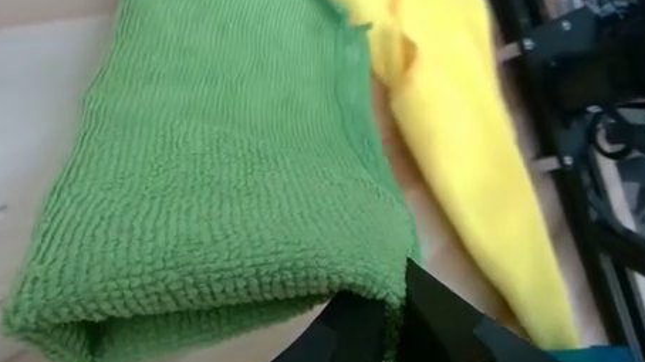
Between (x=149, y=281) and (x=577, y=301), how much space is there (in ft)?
1.427

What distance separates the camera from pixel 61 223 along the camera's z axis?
0.100 m

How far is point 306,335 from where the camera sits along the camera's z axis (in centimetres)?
6.7

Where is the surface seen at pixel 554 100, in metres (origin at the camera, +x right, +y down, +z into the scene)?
(0.204, -0.071, 0.398)

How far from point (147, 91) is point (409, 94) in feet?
0.494

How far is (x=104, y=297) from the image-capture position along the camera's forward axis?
3.27 inches

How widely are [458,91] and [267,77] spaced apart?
14.2 cm

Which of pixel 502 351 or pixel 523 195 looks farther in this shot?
pixel 523 195

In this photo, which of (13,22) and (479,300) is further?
(479,300)

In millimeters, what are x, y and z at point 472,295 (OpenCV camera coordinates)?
(101, 78, 304)

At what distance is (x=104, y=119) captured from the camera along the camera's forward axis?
0.140 metres

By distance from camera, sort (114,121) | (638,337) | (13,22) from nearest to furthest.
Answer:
(114,121) → (13,22) → (638,337)

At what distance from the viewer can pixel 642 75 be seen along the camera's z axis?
345 mm

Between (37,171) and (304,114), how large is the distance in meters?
0.099

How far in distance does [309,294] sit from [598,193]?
43.2 cm

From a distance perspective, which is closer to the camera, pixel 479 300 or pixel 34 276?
pixel 34 276

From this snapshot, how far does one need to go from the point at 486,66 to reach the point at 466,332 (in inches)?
11.87

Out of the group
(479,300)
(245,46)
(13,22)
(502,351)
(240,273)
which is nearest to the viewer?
(502,351)

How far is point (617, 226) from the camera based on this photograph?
16.02 inches

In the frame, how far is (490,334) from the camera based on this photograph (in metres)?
0.066

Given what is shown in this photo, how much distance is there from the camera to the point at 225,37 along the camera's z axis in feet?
0.624

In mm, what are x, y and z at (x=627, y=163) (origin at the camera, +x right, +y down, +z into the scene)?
(1300, -73, 1902)

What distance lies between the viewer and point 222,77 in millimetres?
178
